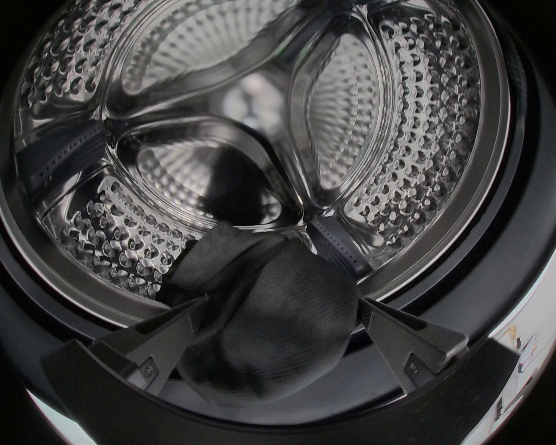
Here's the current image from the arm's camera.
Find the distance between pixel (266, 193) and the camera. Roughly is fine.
About 0.26m from the camera.

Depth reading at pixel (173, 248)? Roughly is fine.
0.21m.

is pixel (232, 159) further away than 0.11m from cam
yes

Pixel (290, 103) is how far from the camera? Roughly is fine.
Maybe 0.16m.

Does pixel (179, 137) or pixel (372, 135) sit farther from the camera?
Farther: pixel (372, 135)

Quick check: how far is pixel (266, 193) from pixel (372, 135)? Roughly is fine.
Best guess: 0.22m.

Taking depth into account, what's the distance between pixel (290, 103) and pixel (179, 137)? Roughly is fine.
About 0.16m.

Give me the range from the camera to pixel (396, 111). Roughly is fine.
I'd estimate 0.18m.

